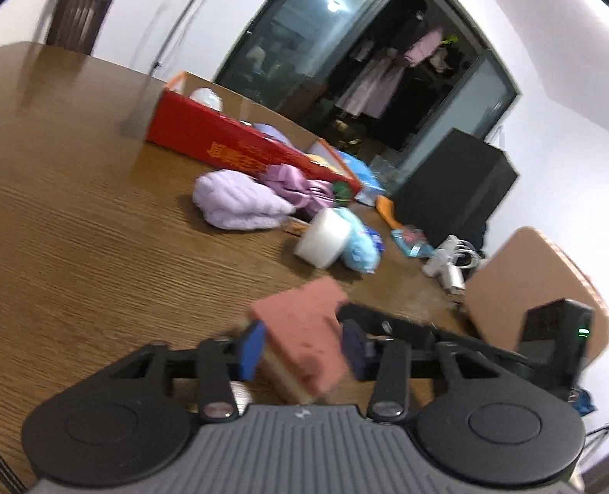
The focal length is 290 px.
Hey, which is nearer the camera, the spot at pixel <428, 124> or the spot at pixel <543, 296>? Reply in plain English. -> The spot at pixel <543, 296> is closest.
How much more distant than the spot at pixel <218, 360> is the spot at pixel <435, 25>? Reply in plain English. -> Looks like 189 centimeters.
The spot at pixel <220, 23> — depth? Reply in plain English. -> The depth is 134 centimeters.
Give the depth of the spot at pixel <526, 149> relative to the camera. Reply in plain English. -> Close to 211 centimeters.
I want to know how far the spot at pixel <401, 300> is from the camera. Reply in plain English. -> About 39 centimeters.
